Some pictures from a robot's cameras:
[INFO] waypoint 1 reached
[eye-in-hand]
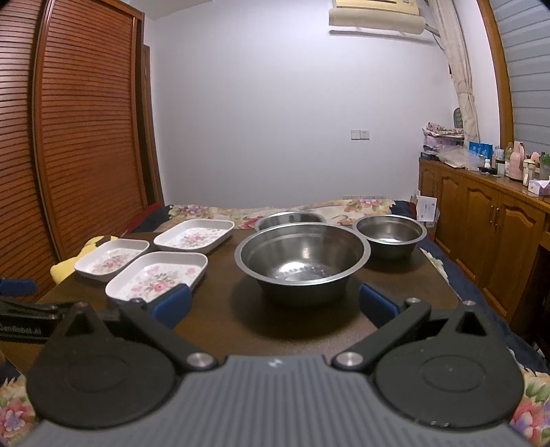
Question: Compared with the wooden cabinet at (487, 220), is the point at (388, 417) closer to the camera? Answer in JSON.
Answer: {"answer": true}

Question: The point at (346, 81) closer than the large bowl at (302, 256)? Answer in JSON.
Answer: {"answer": false}

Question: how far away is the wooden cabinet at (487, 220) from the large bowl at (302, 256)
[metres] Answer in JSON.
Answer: {"answer_m": 1.379}

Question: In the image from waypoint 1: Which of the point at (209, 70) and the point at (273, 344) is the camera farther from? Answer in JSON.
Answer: {"answer": "point at (209, 70)"}

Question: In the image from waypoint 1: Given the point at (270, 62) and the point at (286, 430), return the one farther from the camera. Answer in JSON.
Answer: {"answer": "point at (270, 62)"}

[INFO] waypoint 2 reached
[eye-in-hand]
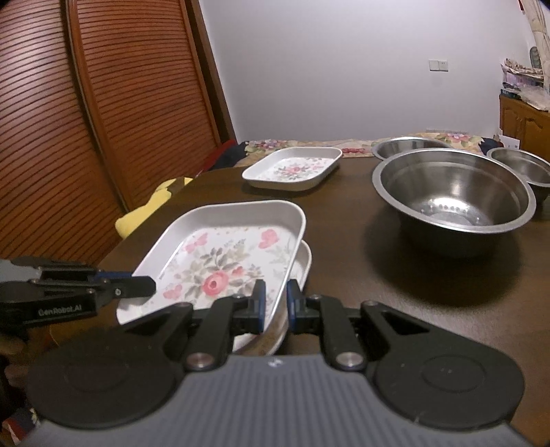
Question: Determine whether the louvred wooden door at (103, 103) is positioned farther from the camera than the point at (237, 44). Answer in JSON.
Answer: {"answer": false}

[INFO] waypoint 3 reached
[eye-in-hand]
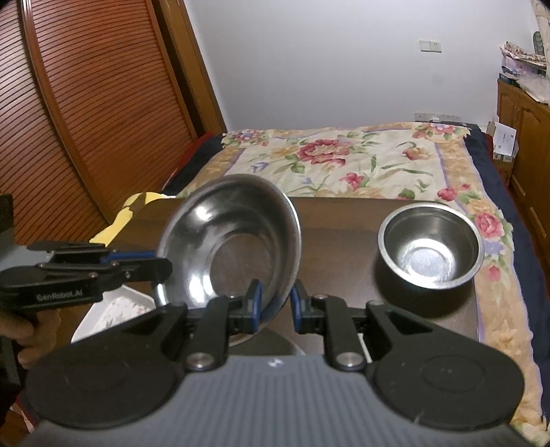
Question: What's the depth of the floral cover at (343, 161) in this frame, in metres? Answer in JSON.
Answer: {"answer_m": 1.054}

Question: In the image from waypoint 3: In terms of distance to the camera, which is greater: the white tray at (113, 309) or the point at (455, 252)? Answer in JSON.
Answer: {"answer": "white tray at (113, 309)"}

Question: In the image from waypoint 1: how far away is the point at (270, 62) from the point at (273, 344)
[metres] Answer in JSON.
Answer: {"answer_m": 2.339}

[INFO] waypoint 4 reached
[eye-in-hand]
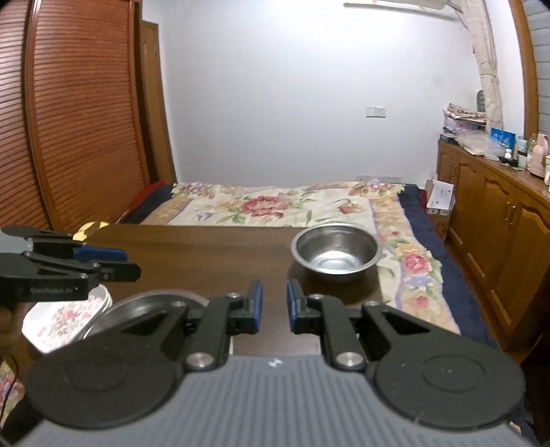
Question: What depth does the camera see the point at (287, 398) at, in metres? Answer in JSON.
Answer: {"answer_m": 0.041}

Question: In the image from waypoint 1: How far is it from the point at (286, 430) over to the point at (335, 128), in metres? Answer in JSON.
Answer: {"answer_m": 2.328}

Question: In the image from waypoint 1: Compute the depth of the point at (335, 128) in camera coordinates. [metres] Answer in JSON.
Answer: {"answer_m": 2.119}

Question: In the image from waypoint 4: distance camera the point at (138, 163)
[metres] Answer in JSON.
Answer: {"answer_m": 1.326}

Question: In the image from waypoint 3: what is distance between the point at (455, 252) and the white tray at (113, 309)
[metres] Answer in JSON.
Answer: {"answer_m": 0.493}

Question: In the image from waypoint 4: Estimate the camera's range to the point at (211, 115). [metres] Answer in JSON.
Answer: {"answer_m": 2.187}

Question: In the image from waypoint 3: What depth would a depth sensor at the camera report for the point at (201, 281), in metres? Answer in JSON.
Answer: {"answer_m": 0.194}

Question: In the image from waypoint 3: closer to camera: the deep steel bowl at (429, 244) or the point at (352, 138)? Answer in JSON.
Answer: {"answer": "deep steel bowl at (429, 244)"}

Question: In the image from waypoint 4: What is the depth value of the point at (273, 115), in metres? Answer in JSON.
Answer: {"answer_m": 2.088}

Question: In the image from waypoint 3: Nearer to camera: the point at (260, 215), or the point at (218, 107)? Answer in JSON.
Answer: {"answer": "point at (260, 215)"}

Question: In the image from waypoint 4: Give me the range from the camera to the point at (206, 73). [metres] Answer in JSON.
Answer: {"answer_m": 1.997}

